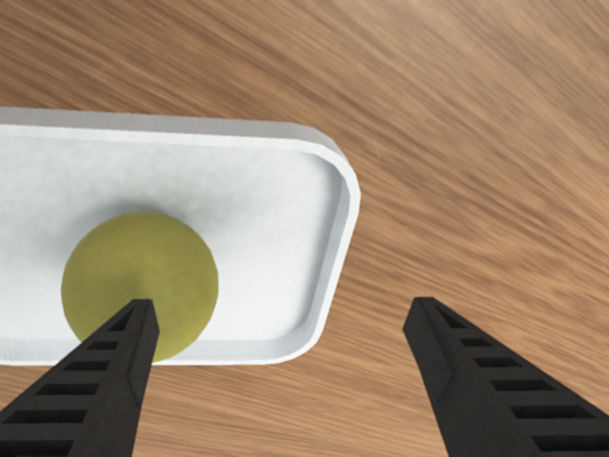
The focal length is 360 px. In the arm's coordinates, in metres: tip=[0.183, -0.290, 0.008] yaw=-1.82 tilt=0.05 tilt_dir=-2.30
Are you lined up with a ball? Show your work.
Ball: pixel (142, 271)
Spot straight below the gripper: (264, 192)
Gap right in the picture ≈ -0.049 m
Gap up in the picture ≈ 0.000 m
Picture right, in the arm's axes = (cos(yaw), sin(yaw)) = (cos(-1.82), sin(-1.82)) = (-0.247, -0.969)
Picture up, in the arm's axes = (-sin(yaw), cos(yaw)) = (0.969, -0.247)
Move = gap right * picture right + gap up * picture up = -0.049 * (-0.247, -0.969) + 0.000 * (0.969, -0.247) = (0.012, 0.047) m
Goal = tip + move = (0.183, -0.290) + (0.012, 0.047) = (0.195, -0.243) m
Length of the move = sqrt(0.012^2 + 0.047^2) = 0.049 m
Lined up (within 0.02 m)? 0.049 >= 0.02, so no
